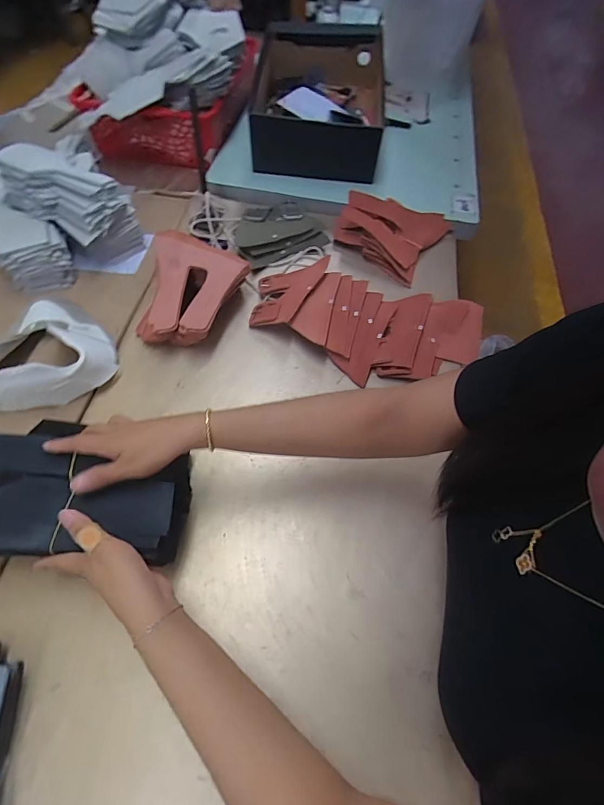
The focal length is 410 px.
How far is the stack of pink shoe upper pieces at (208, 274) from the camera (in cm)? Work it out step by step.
Opposite edges: (176, 230), (153, 344)
Real size: about 18.2 cm
Apparent size = sqrt((176 - 153)^2 + (344 - 230)^2) = 116 px
Distance = focal length * real size / apparent size = 410 * 18.2 / 116 = 64.3 cm
